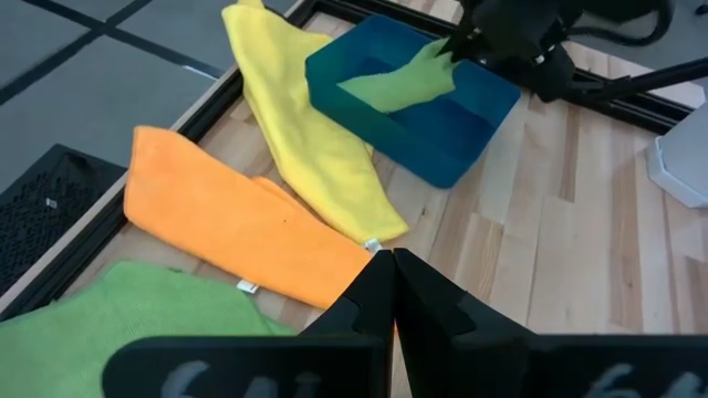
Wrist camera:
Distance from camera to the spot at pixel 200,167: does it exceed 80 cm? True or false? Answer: False
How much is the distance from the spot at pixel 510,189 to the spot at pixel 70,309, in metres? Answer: 0.516 m
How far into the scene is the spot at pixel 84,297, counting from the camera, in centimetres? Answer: 33.9 cm
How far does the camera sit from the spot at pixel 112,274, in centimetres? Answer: 34.4 cm
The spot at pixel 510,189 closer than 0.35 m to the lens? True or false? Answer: False
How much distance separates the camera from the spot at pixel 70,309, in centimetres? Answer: 33.2 cm
